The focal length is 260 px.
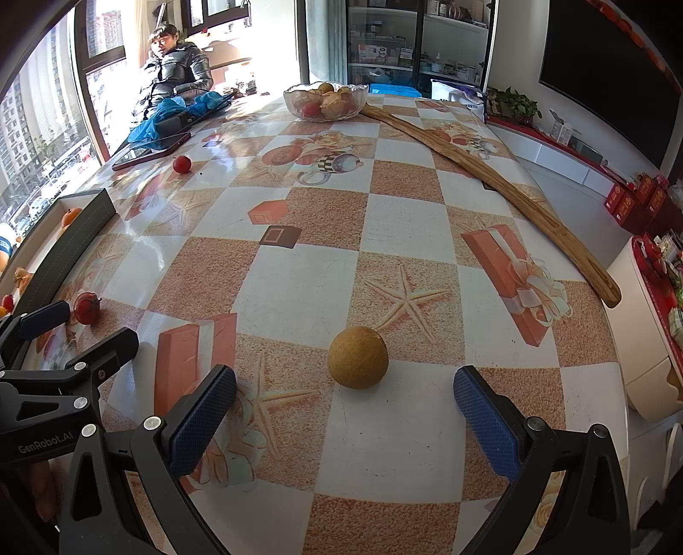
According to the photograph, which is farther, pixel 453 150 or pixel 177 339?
pixel 453 150

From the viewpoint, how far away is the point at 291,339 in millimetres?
125

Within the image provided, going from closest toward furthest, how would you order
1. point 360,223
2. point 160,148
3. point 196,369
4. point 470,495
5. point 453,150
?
point 470,495, point 196,369, point 360,223, point 453,150, point 160,148

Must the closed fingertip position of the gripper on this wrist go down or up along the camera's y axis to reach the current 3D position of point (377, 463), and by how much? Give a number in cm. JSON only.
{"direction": "down", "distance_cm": 3.4}

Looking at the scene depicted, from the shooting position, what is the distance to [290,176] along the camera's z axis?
0.216 m

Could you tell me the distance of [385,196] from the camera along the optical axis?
0.644 feet

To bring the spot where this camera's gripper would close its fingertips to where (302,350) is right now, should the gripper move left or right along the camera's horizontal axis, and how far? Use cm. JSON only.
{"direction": "left", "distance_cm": 2.1}

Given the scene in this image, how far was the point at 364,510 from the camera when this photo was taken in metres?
0.078

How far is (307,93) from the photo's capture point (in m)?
0.273

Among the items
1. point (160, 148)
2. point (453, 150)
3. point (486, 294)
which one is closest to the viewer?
point (486, 294)

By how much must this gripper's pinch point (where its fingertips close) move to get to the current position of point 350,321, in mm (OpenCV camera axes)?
(2, -22, 2)

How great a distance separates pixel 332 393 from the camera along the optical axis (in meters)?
0.110

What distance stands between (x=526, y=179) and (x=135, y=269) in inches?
15.18

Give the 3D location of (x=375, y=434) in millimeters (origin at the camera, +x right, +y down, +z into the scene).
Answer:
(13, 60, 99)

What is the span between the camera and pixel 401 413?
104mm

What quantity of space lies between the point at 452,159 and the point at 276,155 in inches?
7.32

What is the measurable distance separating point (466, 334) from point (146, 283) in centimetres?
20.3

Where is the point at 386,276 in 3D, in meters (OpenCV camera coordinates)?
(0.024, -0.008, 0.148)

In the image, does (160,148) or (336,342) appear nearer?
(336,342)

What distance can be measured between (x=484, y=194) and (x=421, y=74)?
1.693 m

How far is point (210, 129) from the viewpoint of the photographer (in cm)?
33.3

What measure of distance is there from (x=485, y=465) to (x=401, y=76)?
6.327 ft

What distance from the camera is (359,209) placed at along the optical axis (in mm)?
185

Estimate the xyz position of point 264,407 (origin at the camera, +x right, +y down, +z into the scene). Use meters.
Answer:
(-0.035, 0.051, 0.105)

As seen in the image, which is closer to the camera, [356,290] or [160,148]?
[356,290]

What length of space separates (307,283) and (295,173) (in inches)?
5.09

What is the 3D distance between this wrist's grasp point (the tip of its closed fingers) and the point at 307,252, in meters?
0.071
